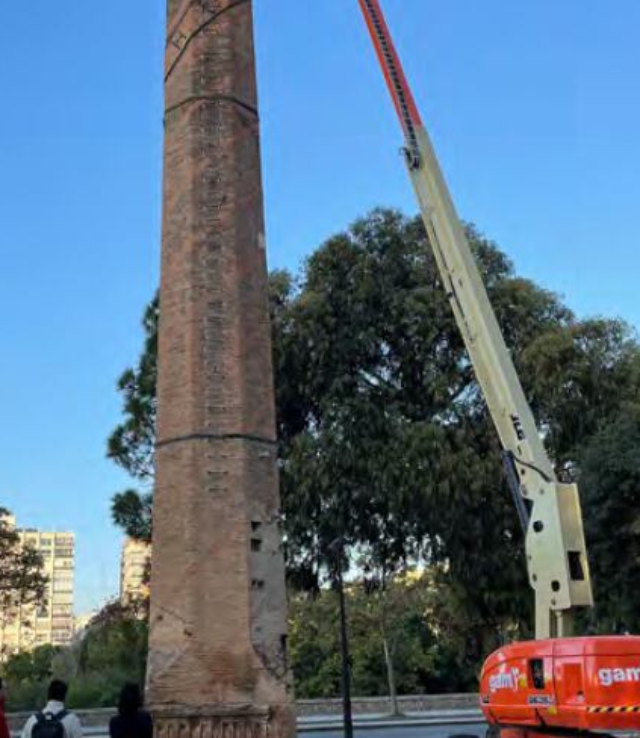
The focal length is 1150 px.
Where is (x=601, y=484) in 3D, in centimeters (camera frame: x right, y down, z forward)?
(592, 243, 2491)

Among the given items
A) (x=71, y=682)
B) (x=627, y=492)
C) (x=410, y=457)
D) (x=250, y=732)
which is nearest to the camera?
(x=250, y=732)

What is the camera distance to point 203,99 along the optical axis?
64.9ft

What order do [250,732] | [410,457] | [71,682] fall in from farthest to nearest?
[71,682]
[410,457]
[250,732]

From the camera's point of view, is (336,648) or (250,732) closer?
(250,732)

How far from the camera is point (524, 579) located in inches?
1260

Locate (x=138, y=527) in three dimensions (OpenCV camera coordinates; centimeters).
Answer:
(-527, 458, 3339)

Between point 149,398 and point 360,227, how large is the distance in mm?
8235

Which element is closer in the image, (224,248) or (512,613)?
(224,248)

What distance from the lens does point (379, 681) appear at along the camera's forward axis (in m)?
50.8

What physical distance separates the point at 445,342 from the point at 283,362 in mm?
4653

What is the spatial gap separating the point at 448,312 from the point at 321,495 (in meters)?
6.36

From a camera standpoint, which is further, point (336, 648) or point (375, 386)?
point (336, 648)

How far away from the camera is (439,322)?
32.9 metres

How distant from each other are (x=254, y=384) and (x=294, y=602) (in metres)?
34.2

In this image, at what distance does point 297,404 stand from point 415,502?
4.83m

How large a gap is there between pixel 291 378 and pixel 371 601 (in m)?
18.7

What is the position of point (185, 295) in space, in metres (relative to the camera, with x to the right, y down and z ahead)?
(-2.22, -1.21, 18.81)

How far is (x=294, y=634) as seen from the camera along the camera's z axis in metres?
53.0

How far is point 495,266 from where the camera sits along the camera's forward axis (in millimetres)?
34356

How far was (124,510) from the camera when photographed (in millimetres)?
33497

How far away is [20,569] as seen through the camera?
39.6m

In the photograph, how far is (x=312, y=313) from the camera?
1297 inches
